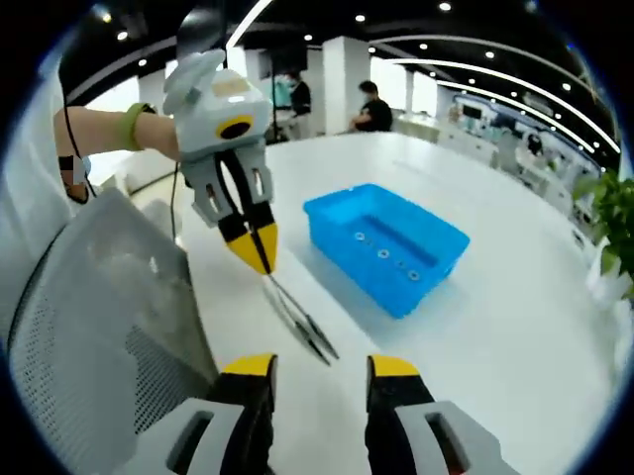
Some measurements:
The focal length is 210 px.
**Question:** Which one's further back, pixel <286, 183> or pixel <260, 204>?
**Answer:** Pixel <286, 183>

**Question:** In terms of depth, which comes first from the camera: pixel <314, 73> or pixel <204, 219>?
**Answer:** Pixel <204, 219>

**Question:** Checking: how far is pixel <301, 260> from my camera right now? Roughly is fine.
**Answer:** 252 mm

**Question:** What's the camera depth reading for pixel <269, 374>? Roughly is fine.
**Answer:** 81 mm

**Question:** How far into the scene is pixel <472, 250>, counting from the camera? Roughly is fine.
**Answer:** 258 mm

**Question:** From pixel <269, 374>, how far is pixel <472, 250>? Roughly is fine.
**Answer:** 315 mm

